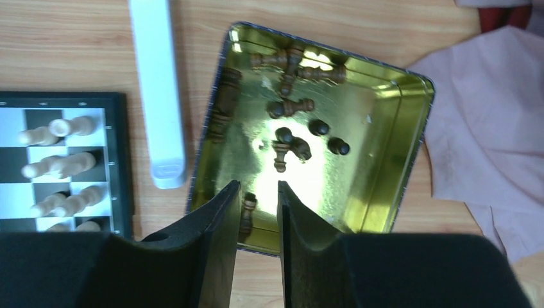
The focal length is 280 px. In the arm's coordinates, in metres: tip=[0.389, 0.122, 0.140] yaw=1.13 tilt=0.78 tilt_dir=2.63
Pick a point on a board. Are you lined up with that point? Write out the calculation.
Board: at (29, 108)
Spot straight below the gripper: (254, 162)
Offset right in the image: about -0.189 m
Offset up in the image: about 0.048 m
Image right, in the arm's axes = (cos(yaw), sin(yaw)) = (cos(1.13), sin(1.13)) = (0.427, 0.904)
Image up, in the arm's axes = (-sin(yaw), cos(yaw)) = (-0.904, 0.427)
Move = offset right * image right + offset up * image up = -0.189 * (0.427, 0.904) + 0.048 * (-0.904, 0.427) = (-0.124, -0.150) m
Goal = tip + move = (0.389, 0.122) + (-0.124, -0.150) = (0.265, -0.028) m
Length of the move = sqrt((-0.124)^2 + (-0.150)^2) = 0.195 m
Lined up (within 0.02 m)? 0.195 >= 0.02, so no
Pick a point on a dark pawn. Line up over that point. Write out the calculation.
Dark pawn: at (337, 145)
Spot straight below the gripper: (254, 162)
Offset right in the image: about 0.073 m
Offset up in the image: about 0.017 m
Image right, in the arm's axes = (cos(yaw), sin(yaw)) = (cos(1.13), sin(1.13)) = (0.427, 0.904)
Image up, in the arm's axes = (-sin(yaw), cos(yaw)) = (-0.904, 0.427)
Move = offset right * image right + offset up * image up = 0.073 * (0.427, 0.904) + 0.017 * (-0.904, 0.427) = (0.016, 0.073) m
Goal = tip + move = (0.389, 0.122) + (0.016, 0.073) = (0.405, 0.195) m
Length of the move = sqrt(0.016^2 + 0.073^2) = 0.075 m
Lined up before moving (within 0.02 m)? 0.075 >= 0.02, so no
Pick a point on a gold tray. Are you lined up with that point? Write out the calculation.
Gold tray: at (373, 108)
Spot straight below the gripper: (254, 162)
Offset right in the image: about 0.114 m
Offset up in the image: about 0.052 m
Image right, in the arm's axes = (cos(yaw), sin(yaw)) = (cos(1.13), sin(1.13)) = (0.427, 0.904)
Image up, in the arm's axes = (-sin(yaw), cos(yaw)) = (-0.904, 0.427)
Move = offset right * image right + offset up * image up = 0.114 * (0.427, 0.904) + 0.052 * (-0.904, 0.427) = (0.002, 0.125) m
Goal = tip + move = (0.389, 0.122) + (0.002, 0.125) = (0.391, 0.247) m
Length of the move = sqrt(0.002^2 + 0.125^2) = 0.125 m
Lined up (within 0.02 m)? 0.125 >= 0.02, so no
